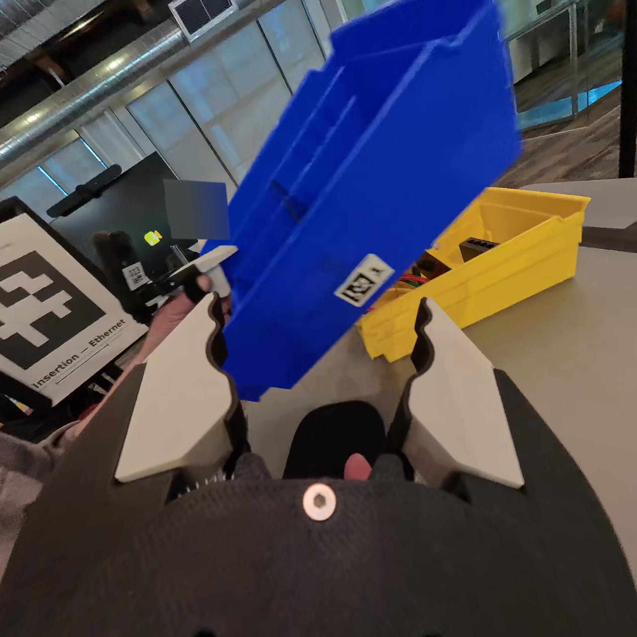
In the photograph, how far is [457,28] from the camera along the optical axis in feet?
0.470

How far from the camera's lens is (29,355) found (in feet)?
1.530

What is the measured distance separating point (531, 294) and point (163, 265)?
3.612 m

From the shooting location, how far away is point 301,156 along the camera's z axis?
0.306m

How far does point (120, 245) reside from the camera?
0.344 meters

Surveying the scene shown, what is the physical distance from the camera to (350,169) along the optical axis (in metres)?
0.140

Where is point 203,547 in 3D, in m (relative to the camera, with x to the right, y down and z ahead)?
(-0.019, 0.037, 0.044)

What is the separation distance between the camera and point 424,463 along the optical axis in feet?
0.222

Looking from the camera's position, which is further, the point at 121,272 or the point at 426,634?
the point at 121,272

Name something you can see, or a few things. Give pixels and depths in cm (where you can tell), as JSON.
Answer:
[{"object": "blue bin", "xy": [362, 206], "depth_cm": 15.8}, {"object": "black-and-white marker", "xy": [51, 310], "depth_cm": 49.0}, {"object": "black switch", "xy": [477, 248]}, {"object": "yellow bin", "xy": [500, 275], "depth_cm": 32.8}]

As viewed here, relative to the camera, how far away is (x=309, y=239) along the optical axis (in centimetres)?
15.9

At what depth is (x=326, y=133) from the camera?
30.0cm

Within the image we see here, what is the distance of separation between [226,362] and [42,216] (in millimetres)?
5768

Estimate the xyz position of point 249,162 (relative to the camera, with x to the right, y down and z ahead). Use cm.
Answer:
(-114.9, -261.9, 448.3)

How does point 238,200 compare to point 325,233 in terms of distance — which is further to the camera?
point 238,200

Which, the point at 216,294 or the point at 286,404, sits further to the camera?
the point at 286,404

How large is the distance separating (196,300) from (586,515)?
375 mm

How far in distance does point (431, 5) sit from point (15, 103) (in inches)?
205.79
